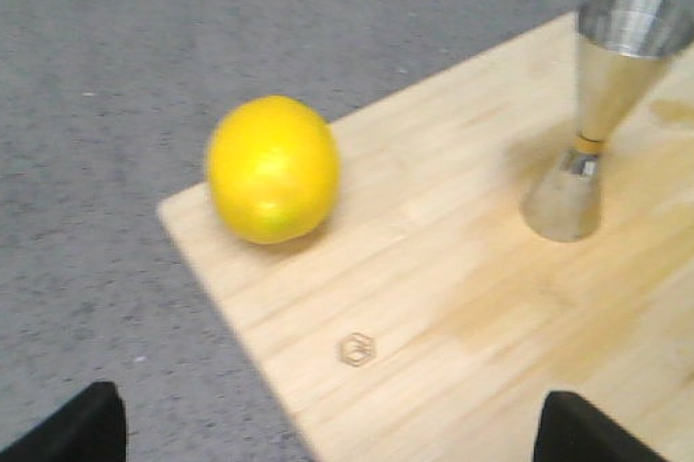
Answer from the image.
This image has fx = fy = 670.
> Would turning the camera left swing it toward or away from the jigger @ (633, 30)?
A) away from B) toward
A
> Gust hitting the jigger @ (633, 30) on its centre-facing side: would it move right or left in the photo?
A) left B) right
B
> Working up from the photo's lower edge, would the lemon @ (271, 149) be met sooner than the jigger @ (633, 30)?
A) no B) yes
B
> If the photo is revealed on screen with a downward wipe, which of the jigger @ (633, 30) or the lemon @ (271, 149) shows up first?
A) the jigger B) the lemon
A
